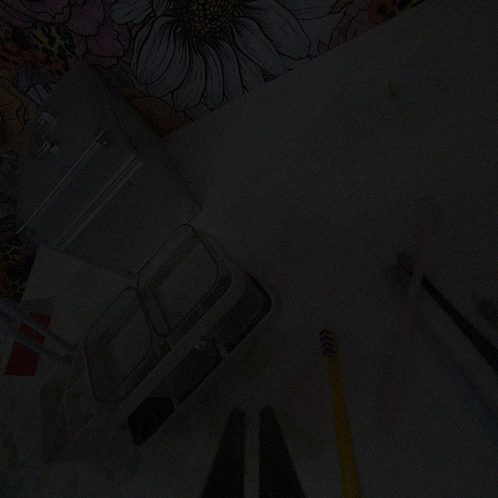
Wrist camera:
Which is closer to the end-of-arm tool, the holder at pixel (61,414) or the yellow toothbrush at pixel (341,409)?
The yellow toothbrush
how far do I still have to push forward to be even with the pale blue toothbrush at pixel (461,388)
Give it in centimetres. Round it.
9 centimeters
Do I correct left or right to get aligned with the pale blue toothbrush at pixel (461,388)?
Right
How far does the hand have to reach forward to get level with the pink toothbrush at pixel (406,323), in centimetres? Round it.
13 centimeters
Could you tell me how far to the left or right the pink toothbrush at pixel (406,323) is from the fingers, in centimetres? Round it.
13 centimeters to the right
